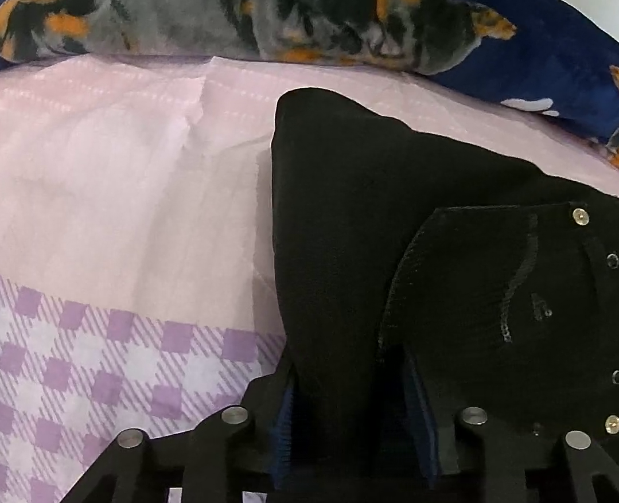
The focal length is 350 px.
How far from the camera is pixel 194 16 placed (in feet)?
0.641

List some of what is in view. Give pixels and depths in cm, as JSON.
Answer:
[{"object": "blue pillow", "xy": [236, 12], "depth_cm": 19.8}, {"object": "bed", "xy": [64, 213], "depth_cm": 14.3}]

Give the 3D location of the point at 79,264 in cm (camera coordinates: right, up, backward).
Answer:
(-10.3, -0.5, -13.4)

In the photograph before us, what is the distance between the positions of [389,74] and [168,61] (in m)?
0.170

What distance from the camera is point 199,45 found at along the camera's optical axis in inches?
8.35

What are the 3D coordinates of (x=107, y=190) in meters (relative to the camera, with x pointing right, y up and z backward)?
(-0.102, 0.030, -0.155)

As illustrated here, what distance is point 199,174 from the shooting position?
17.0cm

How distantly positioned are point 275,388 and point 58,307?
0.104 meters

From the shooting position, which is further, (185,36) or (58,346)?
(185,36)

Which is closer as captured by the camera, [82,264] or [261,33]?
[82,264]

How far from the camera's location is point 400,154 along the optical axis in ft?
0.432

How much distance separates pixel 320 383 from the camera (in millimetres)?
98

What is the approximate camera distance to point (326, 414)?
0.315ft

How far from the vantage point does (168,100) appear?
192 millimetres

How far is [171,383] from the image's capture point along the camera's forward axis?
12.1 centimetres

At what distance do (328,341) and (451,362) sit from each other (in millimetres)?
46

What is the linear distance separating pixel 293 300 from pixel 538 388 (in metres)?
0.104

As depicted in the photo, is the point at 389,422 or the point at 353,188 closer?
the point at 389,422
